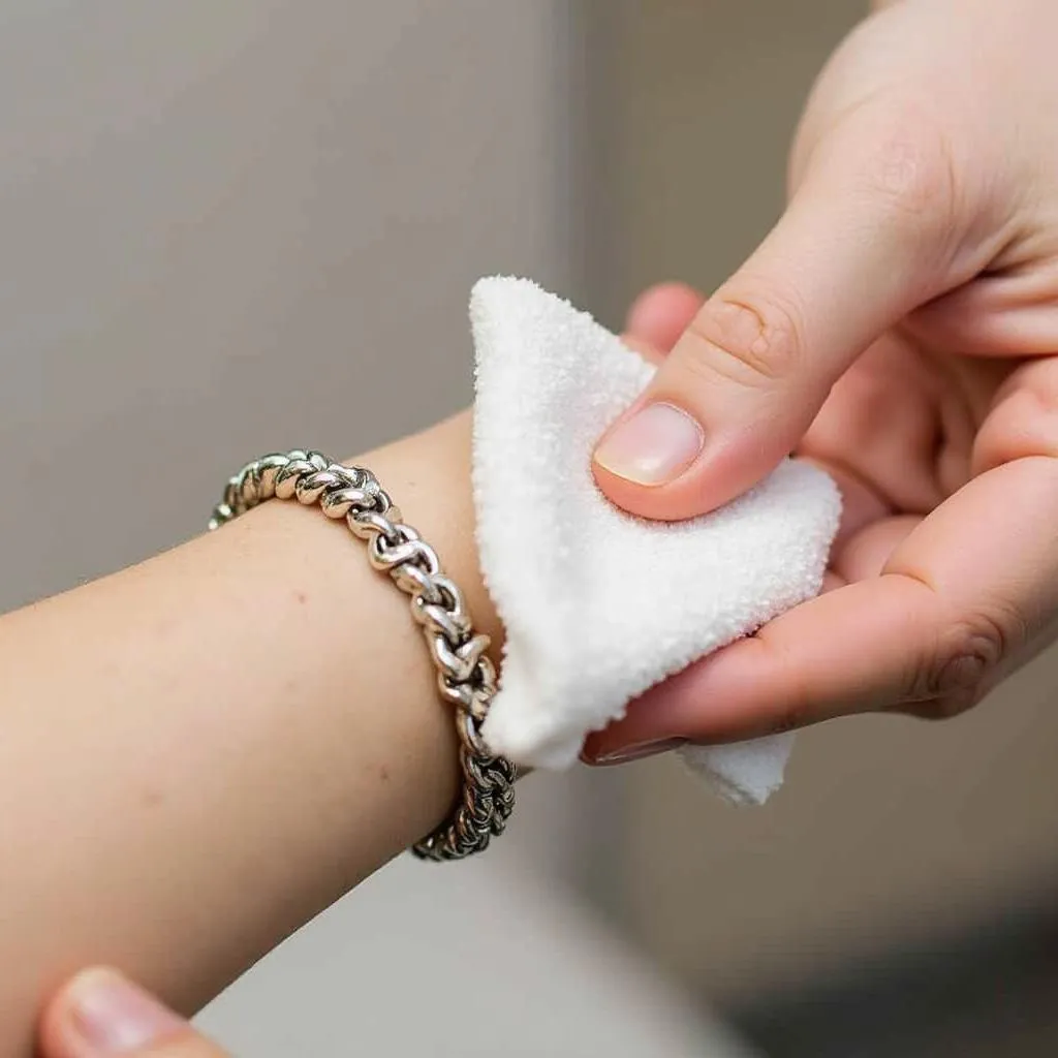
Please tell me the depth of the white polishing cloth @ (611, 558) as seen from the camera. Use cm. roughly 26.8 cm
What's the depth of the silver bracelet @ (426, 609) in this frame in cm? roughly 26.8 cm
Measure how much further back pixel (806, 510) is relative to pixel (609, 625). Use cm. roughly 3.8 cm
How far is pixel (364, 773) from where the picture was taken in cm? roughly 27.1 cm
What is the depth value of pixel (948, 650) in cm? roughly 28.2 cm
